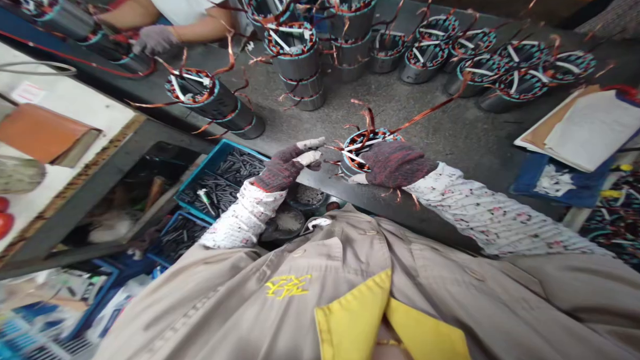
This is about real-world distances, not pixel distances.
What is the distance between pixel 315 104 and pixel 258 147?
0.886 feet

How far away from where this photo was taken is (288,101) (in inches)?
23.74

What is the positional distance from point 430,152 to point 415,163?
0.36m

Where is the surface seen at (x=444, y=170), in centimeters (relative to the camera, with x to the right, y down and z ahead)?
(17.6, -1.8, 23.1)

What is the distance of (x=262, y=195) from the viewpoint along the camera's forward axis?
0.28 metres

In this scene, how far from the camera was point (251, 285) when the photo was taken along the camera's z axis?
19.0cm

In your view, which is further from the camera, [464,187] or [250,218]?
[250,218]

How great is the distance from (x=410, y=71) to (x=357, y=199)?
22.08 inches

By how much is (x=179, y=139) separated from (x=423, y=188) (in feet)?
1.78

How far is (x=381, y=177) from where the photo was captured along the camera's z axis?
0.874ft

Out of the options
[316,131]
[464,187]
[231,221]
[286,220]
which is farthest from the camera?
[286,220]

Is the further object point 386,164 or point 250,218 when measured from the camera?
point 250,218

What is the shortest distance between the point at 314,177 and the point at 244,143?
0.985ft

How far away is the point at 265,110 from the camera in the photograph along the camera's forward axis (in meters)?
0.62

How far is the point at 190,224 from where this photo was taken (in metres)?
0.54

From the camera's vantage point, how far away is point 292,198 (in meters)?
1.14

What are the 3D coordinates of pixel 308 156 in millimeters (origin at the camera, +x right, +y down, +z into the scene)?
(-21, -56, 298)

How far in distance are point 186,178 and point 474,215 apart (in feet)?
2.22

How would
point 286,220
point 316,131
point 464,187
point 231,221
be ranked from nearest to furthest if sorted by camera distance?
point 464,187
point 231,221
point 316,131
point 286,220

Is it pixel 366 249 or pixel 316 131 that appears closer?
pixel 366 249

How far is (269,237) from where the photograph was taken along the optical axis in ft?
3.41

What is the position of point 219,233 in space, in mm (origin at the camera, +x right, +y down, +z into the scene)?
(-165, 118, 276)

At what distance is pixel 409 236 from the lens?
0.903 ft
